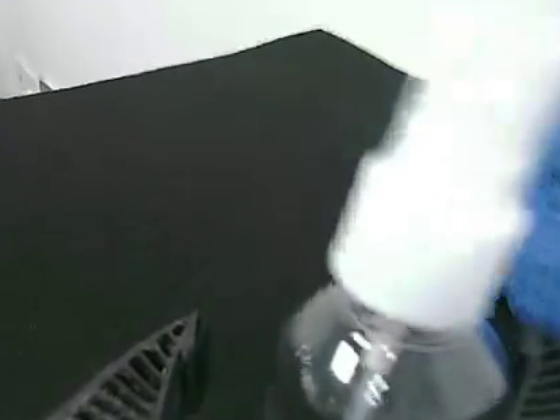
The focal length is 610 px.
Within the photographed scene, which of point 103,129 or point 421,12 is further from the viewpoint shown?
point 421,12

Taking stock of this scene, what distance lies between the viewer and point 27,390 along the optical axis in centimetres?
18.8

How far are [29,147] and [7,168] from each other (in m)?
0.020

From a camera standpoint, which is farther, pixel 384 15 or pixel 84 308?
pixel 384 15

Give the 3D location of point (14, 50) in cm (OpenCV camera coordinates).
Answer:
(-45.0, -27.0, 104.6)

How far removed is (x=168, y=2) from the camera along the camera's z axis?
0.664 metres

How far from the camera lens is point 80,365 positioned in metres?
0.198

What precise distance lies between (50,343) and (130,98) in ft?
0.614

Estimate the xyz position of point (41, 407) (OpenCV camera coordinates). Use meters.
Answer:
(-0.072, 0.059, 0.183)

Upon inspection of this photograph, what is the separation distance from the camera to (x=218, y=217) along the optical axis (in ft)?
0.886

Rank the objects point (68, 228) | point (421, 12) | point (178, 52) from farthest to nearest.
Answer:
point (178, 52)
point (421, 12)
point (68, 228)

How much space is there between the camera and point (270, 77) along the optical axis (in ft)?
1.281

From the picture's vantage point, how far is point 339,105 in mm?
365

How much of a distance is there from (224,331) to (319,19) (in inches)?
14.57

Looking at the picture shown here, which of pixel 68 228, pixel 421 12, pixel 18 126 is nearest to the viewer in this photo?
pixel 68 228

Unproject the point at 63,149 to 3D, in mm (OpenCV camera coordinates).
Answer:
(-108, -30, 305)

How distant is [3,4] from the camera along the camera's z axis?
99.4 cm

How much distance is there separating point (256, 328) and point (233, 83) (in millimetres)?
205

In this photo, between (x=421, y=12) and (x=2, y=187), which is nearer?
(x=2, y=187)

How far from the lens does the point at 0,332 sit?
20.7 centimetres

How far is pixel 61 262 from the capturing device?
23.8cm

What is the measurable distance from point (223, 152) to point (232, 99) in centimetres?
6.0

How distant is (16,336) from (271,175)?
140 mm
